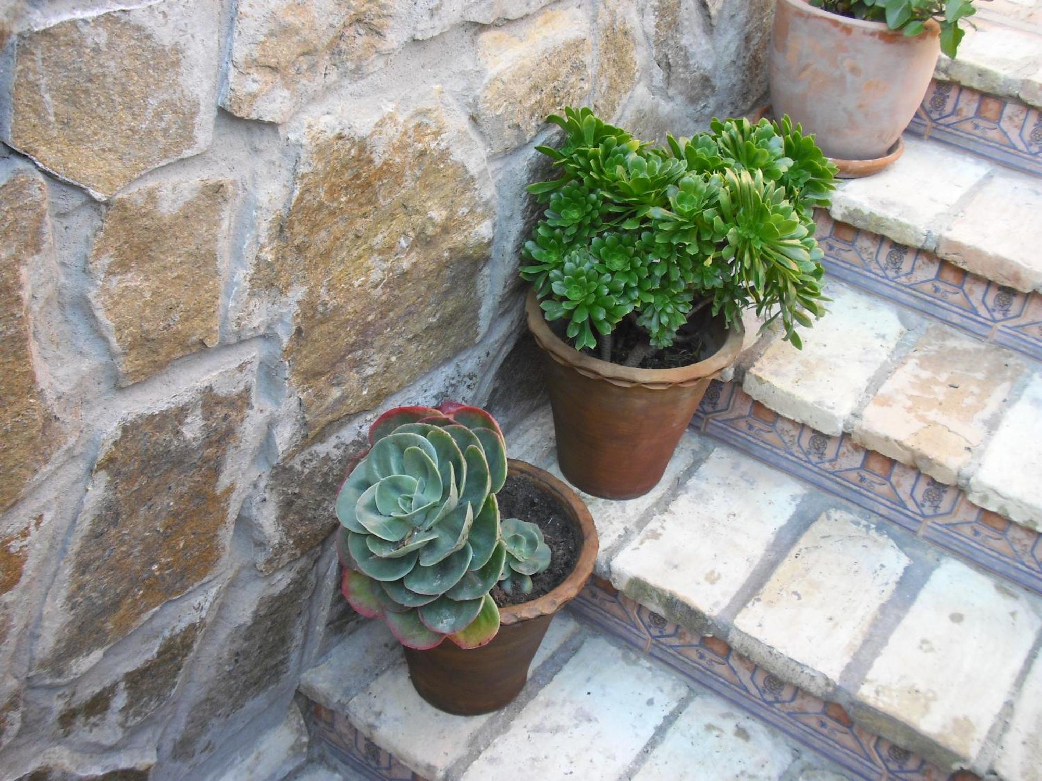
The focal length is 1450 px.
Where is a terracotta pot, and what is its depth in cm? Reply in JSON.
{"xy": [516, 627], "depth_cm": 150.9}
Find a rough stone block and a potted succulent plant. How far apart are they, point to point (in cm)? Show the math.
Rough stone block: at (377, 255), depth ~ 143.3 cm
Potted succulent plant: at (661, 280), depth ~ 156.1 cm
Gap across the image ~ 29.3 cm
Depth gap = 156.1 - 143.3 = 12.8 cm
Distance = sqrt(gap across the image**2 + depth gap**2) = sqrt(29.3**2 + 12.8**2) = 32.0 cm
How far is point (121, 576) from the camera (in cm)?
135.0
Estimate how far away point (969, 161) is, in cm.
197.9
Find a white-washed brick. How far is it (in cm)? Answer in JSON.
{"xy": [708, 534], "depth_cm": 172.0}
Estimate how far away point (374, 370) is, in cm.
150.6
